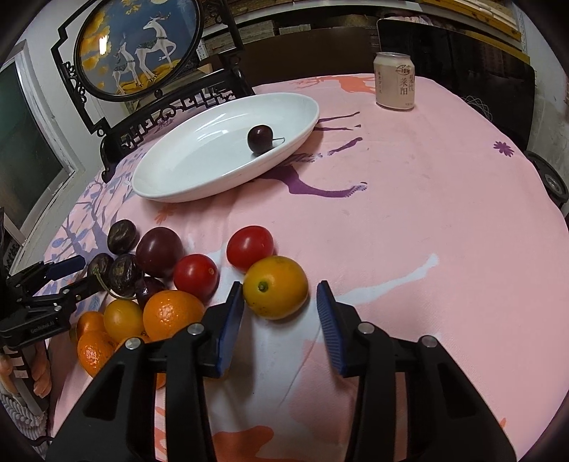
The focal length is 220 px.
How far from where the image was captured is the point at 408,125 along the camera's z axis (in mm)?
225

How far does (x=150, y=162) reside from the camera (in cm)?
27.1

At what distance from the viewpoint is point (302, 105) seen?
25.9cm

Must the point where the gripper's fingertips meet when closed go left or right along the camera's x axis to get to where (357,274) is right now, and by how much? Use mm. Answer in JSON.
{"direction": "right", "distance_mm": 46}

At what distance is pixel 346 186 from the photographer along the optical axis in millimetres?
178

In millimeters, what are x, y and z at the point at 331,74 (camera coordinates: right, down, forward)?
(240, -761, 836)

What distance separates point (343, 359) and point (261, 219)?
0.429 feet

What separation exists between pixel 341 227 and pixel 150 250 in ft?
0.46

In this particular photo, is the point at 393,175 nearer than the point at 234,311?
No

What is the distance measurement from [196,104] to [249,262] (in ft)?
1.41

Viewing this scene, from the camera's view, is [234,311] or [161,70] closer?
[234,311]

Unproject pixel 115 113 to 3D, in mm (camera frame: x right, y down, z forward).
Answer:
(-1100, -785, 976)

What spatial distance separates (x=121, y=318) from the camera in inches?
4.44

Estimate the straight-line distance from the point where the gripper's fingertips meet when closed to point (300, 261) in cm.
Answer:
2.6

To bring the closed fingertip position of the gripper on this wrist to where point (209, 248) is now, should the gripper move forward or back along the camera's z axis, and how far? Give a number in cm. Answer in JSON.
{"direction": "forward", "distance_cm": 4.2}

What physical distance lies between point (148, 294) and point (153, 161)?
23.0 cm

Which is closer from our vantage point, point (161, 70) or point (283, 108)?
point (283, 108)

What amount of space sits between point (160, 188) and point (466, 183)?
0.34 m

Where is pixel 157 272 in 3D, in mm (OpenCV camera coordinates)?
(-92, 30, 142)

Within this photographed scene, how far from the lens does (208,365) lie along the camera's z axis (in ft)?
0.20

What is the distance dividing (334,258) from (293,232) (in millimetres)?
38

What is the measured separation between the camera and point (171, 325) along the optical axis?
101 mm

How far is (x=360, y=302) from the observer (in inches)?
4.62

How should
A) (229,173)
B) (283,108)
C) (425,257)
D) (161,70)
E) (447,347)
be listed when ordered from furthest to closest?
(161,70)
(283,108)
(229,173)
(425,257)
(447,347)

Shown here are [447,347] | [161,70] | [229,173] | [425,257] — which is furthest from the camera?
[161,70]

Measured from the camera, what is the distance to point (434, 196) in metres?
0.15

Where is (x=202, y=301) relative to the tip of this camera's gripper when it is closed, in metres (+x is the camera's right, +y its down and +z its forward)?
(-0.055, 0.011, 0.008)
